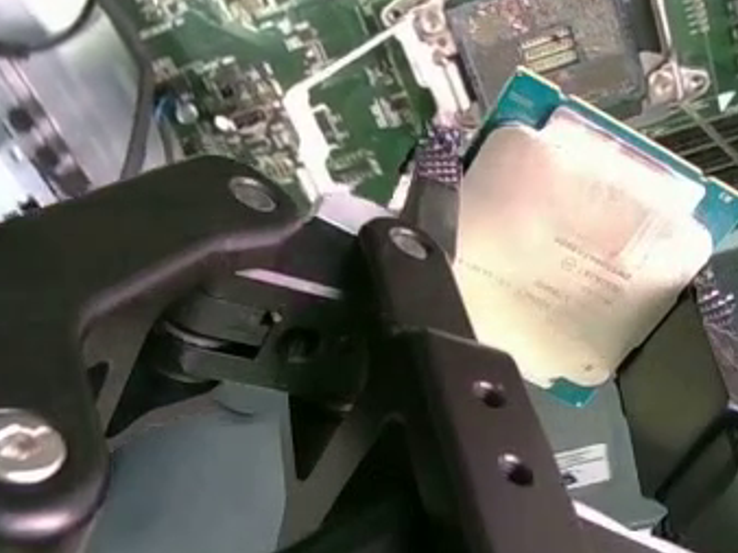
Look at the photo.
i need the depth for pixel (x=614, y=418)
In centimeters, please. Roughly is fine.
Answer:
27 cm
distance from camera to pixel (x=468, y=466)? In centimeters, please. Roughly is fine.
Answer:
7 cm
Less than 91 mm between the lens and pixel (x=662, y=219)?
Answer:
no
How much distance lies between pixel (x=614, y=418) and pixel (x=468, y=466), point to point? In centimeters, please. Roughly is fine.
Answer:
21 cm
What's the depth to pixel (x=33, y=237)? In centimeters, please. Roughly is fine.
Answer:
9 cm
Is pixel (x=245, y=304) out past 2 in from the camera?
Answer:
yes
